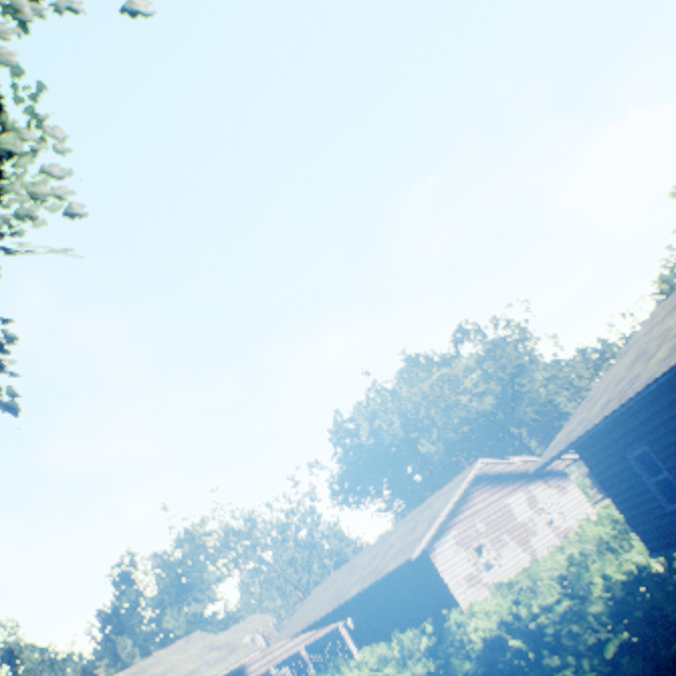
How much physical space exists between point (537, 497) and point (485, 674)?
27406mm

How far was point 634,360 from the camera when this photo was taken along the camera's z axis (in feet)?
51.3

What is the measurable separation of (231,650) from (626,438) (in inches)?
665

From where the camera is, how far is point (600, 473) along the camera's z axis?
17.1 meters

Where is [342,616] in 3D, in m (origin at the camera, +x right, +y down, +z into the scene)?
(0.22, 15.30, 33.47)

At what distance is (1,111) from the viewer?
12231 mm

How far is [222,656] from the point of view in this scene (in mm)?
23273

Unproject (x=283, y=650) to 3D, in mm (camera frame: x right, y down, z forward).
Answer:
(-2177, 12602, 24345)

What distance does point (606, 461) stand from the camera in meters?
16.6

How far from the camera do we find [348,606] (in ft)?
107

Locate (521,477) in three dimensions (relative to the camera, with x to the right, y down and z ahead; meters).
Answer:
(9.04, 7.04, 31.37)

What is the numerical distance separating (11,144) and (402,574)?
23.8m

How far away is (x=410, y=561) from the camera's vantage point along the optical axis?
1091 inches

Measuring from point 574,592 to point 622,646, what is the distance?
17.2 inches

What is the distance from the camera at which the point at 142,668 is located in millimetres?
25422

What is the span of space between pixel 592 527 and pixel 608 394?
24.6 ft

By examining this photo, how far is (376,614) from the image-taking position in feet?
101
